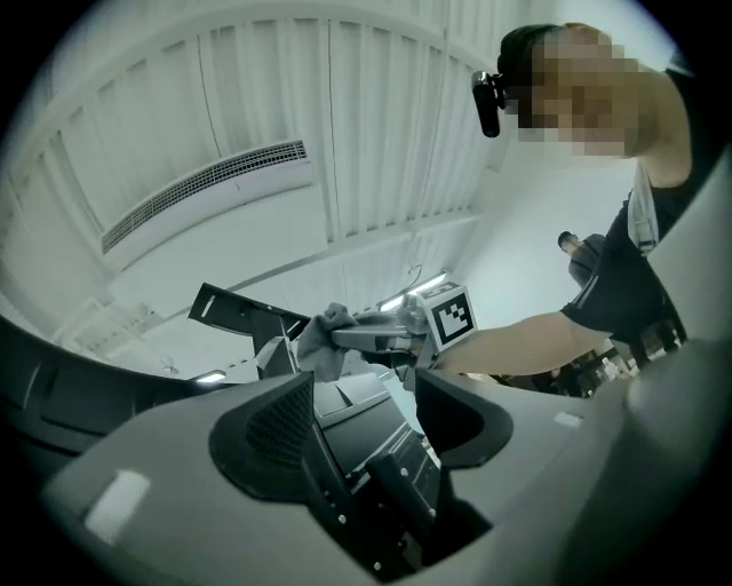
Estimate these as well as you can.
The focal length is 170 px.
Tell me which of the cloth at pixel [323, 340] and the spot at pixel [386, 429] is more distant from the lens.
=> That would be the spot at pixel [386, 429].
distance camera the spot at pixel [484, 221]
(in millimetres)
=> Close to 2233 mm.
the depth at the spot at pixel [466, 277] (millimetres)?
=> Approximately 2986 mm.
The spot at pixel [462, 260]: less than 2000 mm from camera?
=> no
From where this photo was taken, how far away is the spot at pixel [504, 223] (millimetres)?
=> Around 1966 mm.
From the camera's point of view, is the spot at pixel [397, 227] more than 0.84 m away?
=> yes
